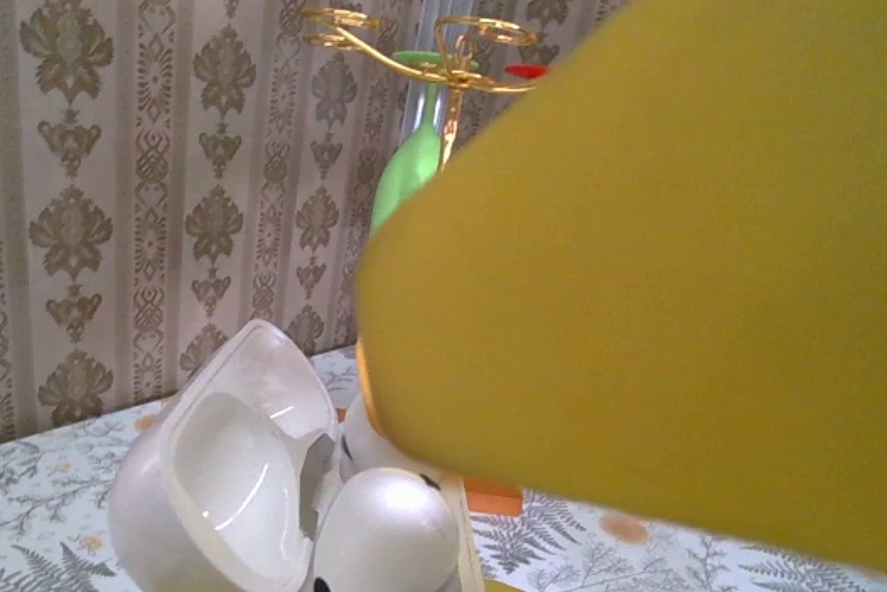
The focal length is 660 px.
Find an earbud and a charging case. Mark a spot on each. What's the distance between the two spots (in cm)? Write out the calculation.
Earbud: pixel (388, 543), depth ≈ 6.5 cm
Charging case: pixel (223, 489), depth ≈ 6.7 cm
Offset across the image ≈ 1.8 cm
Depth offset = 6.7 - 6.5 = 0.2 cm
Distance = √(offset across the image² + depth offset²) = √(1.8² + 0.2²) = 1.8 cm
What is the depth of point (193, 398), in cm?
7.3
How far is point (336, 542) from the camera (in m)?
0.07
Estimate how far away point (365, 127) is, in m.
0.74
